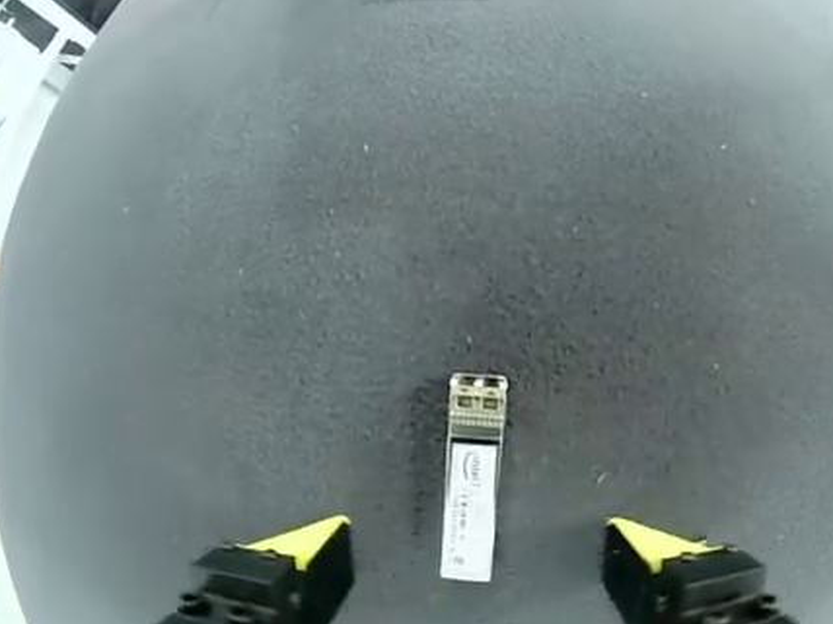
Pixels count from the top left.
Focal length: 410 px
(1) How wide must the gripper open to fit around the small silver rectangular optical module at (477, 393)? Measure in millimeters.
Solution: 13 mm
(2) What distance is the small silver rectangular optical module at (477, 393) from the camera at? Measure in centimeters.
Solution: 9.9 cm
